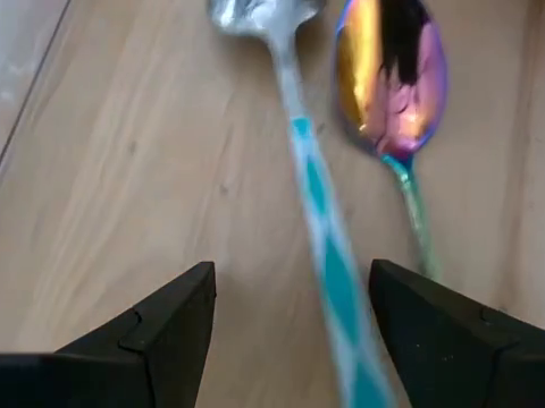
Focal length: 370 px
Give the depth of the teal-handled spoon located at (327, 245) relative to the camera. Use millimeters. 116
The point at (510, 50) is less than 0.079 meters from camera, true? no
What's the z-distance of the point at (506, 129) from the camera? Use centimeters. 12.5
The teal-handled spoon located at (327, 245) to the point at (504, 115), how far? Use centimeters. 7.5
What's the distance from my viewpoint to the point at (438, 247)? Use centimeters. 11.6
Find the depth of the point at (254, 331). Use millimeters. 113
